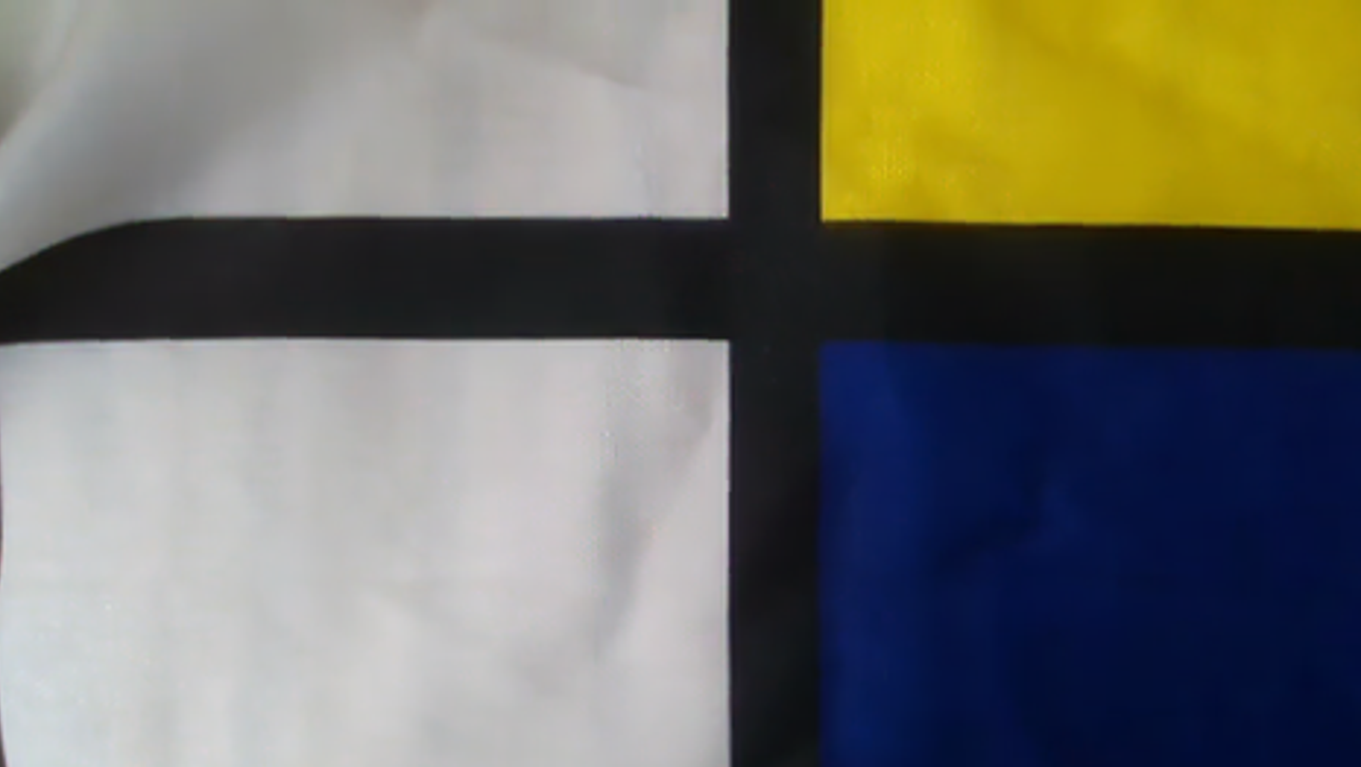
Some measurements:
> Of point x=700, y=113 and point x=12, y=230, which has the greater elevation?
point x=12, y=230
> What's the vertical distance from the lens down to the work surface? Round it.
~30cm
